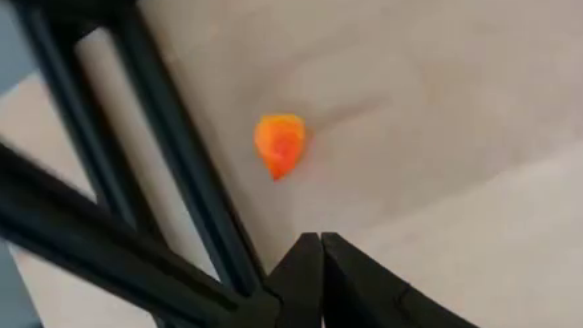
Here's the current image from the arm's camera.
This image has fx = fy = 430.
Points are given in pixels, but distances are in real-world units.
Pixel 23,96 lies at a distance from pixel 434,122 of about 0.270 meters.
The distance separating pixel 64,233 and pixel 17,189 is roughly 0.021 meters.
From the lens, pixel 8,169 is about 0.133 meters away.
